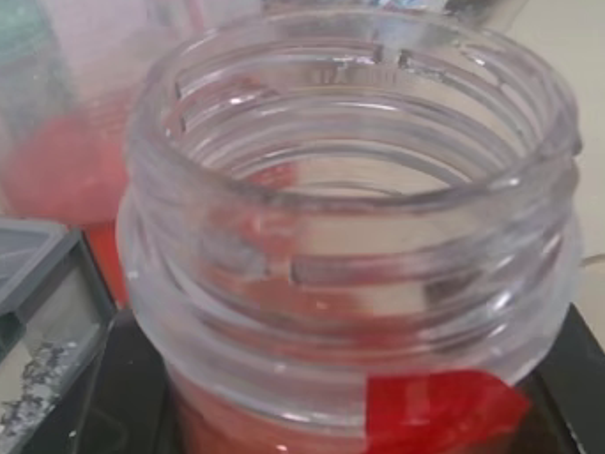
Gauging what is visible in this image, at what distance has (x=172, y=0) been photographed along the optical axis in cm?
28.9

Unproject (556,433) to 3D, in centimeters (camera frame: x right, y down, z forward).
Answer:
(2.2, 1.8, 6.2)

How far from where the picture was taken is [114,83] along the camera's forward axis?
0.950ft

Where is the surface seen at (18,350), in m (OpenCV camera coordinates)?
(-0.110, 0.048, 0.263)

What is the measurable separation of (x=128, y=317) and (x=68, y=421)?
1.3 cm

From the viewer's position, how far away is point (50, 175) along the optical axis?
0.31m

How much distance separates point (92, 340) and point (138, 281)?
254mm

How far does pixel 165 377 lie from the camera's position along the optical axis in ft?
0.21

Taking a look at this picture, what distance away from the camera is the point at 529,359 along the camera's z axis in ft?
0.21

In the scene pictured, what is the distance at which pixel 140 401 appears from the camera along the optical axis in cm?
6.1

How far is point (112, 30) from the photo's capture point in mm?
279

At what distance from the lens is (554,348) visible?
6.8cm

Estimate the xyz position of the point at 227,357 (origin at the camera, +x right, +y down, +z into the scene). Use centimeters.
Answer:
(-0.7, 1.1, 6.0)

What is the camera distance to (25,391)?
266 millimetres
